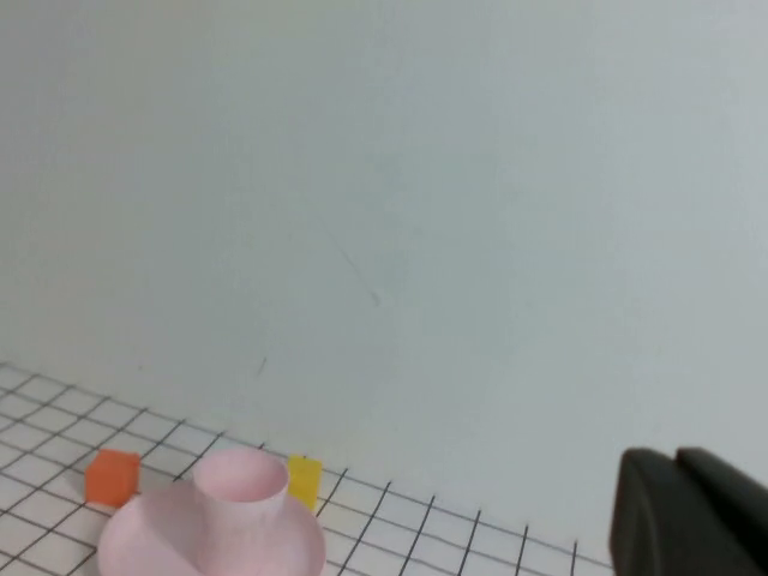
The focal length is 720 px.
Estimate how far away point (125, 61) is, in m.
0.658
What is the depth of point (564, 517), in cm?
69.0
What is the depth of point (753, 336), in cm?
57.8
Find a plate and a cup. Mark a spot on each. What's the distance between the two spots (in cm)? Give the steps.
Plate: at (150, 543), depth ≈ 59.5 cm
Cup: at (243, 486), depth ≈ 59.2 cm
Difference across the image ≈ 8.8 cm
Depth difference = 59.5 - 59.2 = 0.3 cm
Straight-line distance = √(difference across the image² + depth difference²) = √(8.8² + 0.3²) = 8.8 cm
